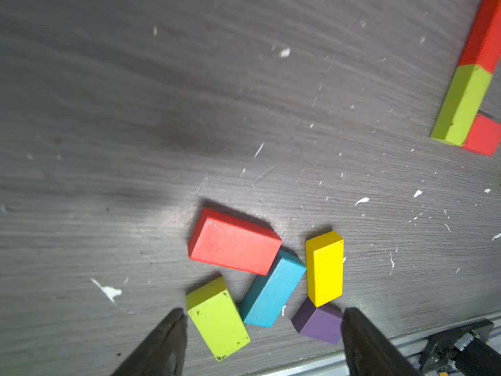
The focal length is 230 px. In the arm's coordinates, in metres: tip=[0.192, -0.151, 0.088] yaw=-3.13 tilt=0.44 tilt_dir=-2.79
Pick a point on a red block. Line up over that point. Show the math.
Red block: at (228, 242)
Going straight down, the gripper lands at: (222, 248)
Gap right in the image ≈ 0.005 m
Gap up in the image ≈ 0.003 m
Image right, in the arm's axes = (cos(yaw), sin(yaw)) = (cos(-3.13), sin(-3.13)) = (-1.000, -0.012)
Image up, in the arm's axes = (-sin(yaw), cos(yaw)) = (0.012, -1.000)
Move = gap right × image right + gap up × image up = 0.005 × (-1.000, -0.012) + 0.003 × (0.012, -1.000) = (-0.005, -0.003) m
New position = tip + move = (0.192, -0.151) + (-0.005, -0.003) = (0.187, -0.154) m
Distance to move = √((-0.005)² + (-0.003)²) = 0.006 m
Lined up before moving (within 0.02 m)? 0.006 < 0.02, so yes
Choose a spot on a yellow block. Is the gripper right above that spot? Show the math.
Yellow block: at (325, 248)
Going straight down, the gripper lands at: (222, 248)
Gap right in the image ≈ 0.085 m
Gap up in the image ≈ -0.019 m
Image right, in the arm's axes = (cos(yaw), sin(yaw)) = (cos(-3.13), sin(-3.13)) = (-1.000, -0.012)
Image up, in the arm's axes = (-sin(yaw), cos(yaw)) = (0.012, -1.000)
Move = gap right × image right + gap up × image up = 0.085 × (-1.000, -0.012) + (-0.019) × (0.012, -1.000) = (-0.085, 0.018) m
New position = tip + move = (0.192, -0.151) + (-0.085, 0.018) = (0.107, -0.133) m
Distance to move = √((-0.085)² + 0.018²) = 0.087 m
Lined up (within 0.02 m)? 0.087 ≥ 0.02, so no
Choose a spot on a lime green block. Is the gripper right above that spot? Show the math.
Lime green block: at (471, 80)
Going straight down, the gripper lands at: (222, 248)
Gap right in the image ≈ 0.215 m
Gap up in the image ≈ 0.102 m
Image right, in the arm's axes = (cos(yaw), sin(yaw)) = (cos(-3.13), sin(-3.13)) = (-1.000, -0.012)
Image up, in the arm's axes = (-sin(yaw), cos(yaw)) = (0.012, -1.000)
Move = gap right × image right + gap up × image up = 0.215 × (-1.000, -0.012) + 0.102 × (0.012, -1.000) = (-0.214, -0.105) m
New position = tip + move = (0.192, -0.151) + (-0.214, -0.105) = (-0.022, -0.256) m
Distance to move = √((-0.214)² + (-0.105)²) = 0.238 m
Lined up (within 0.02 m)? 0.238 ≥ 0.02, so no
